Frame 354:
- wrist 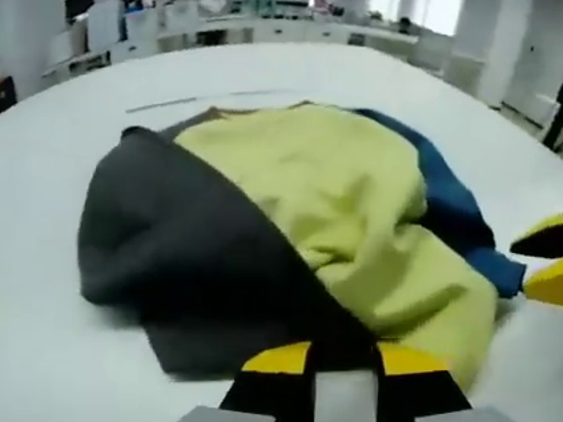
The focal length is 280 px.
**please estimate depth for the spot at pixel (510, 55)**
Approx. 263.3 cm.

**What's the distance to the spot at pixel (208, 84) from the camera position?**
Approx. 44.9 cm.

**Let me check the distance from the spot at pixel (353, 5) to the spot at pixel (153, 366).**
Approx. 617.3 cm.

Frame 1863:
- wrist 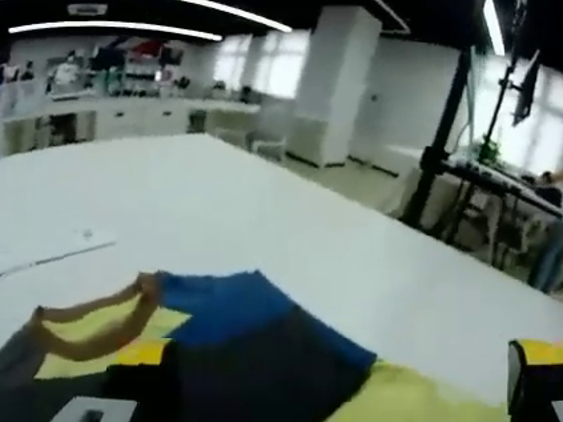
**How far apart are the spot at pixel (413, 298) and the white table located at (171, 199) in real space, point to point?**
Approx. 38.0 cm.

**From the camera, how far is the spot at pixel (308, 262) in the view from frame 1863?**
Approx. 32.8 cm.

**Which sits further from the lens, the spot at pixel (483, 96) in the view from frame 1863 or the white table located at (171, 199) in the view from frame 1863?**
The spot at pixel (483, 96) in the view from frame 1863.

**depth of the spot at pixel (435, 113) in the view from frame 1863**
Approx. 381.1 cm.

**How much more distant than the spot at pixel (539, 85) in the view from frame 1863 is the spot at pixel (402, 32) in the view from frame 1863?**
Approx. 146.9 cm.

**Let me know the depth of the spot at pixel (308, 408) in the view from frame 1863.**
Approx. 15.1 cm.

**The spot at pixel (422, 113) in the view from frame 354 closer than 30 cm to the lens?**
No.

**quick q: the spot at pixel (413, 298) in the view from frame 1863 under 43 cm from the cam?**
Yes.

